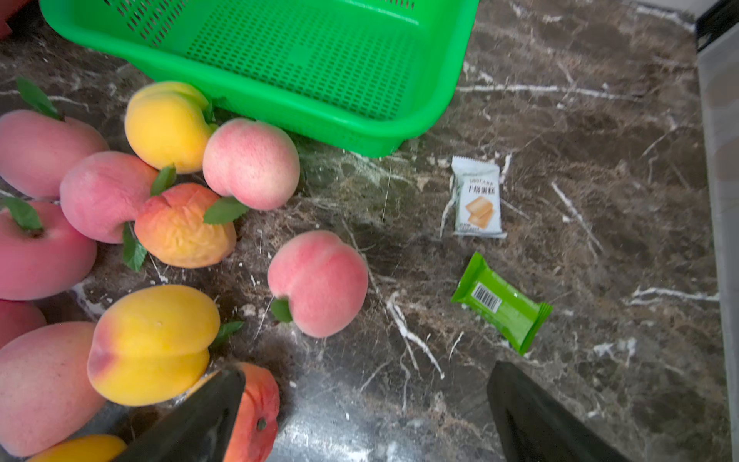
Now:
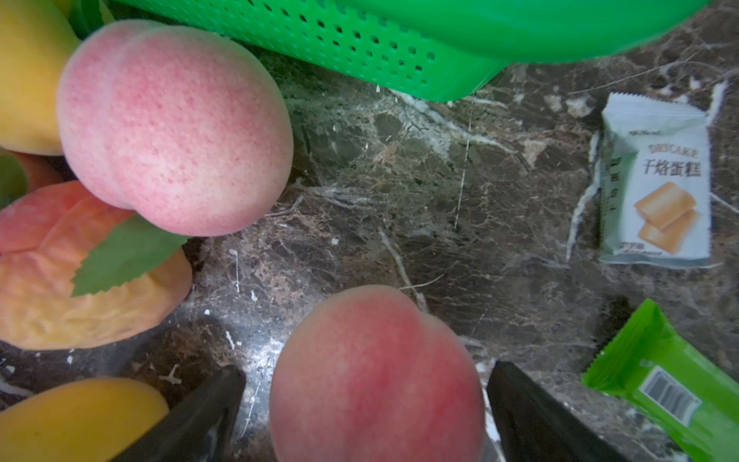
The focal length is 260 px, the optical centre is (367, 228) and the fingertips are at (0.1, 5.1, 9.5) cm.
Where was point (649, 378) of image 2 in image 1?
[475, 289]
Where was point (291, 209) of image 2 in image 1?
[294, 209]
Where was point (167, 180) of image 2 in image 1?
[252, 176]
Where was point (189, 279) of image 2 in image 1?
[234, 243]
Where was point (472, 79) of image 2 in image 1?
[387, 147]
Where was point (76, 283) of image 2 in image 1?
[204, 218]
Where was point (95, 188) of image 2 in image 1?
[215, 181]
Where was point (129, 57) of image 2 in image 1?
[244, 132]
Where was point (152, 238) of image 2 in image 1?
[231, 207]
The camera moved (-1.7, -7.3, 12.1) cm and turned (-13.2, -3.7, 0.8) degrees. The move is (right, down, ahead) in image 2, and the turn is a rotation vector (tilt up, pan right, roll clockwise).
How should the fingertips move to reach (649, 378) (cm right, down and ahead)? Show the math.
Match in image 1: (475, 289)
Lens distortion: small
With the camera's turn undone = (475, 289) rotated by (13.2, 3.7, -0.8) degrees = (493, 227)
Parallax in x = 493 - 649 = -156 px
Pixels from centre = 493 - 367 = 126 px
Depth = (focal length * move right - pixels from centre * move ahead) / parallax = (260 * (-1.7) - 126 * 12.1) / (-156) = (-442 - 1524.6) / (-156) = -1966.6 / (-156) = 12.6 cm
Right of the camera ~ 13.7 cm
Down from the camera ~ 6.8 cm
Offset = (right, down, depth) - fingertips = (13.7, 6.8, 12.6) - (0.1, 5.1, 9.5) = (13.6, 1.7, 3.1) cm
Between the fingers? no
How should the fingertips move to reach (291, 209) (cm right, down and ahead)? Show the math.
Match in image 1: (294, 209)
Lens distortion: small
With the camera's turn undone = (294, 209) rotated by (13.2, 3.7, -0.8) degrees = (308, 148)
Parallax in y = 148 - 209 = -61 px
Pixels from centre = 148 - 228 = -80 px
Depth = (focal length * move down - pixels from centre * move ahead) / parallax = (260 * (-7.3) - (-80) * 12.1) / (-61) = (-1898 - (-968)) / (-61) = -930 / (-61) = 15.2 cm
Right of the camera = (x - centre x) * depth / focal length = (291 - 367) * 15.2 / 260 = -4.4 cm
Down from the camera = (y - centre y) * depth / focal length = (209 - 228) * 15.2 / 260 = -1.1 cm
Offset = (right, down, depth) - fingertips = (-4.4, -1.1, 15.2) - (0.1, 5.1, 9.5) = (-4.5, -6.2, 5.7) cm
Between the fingers? no
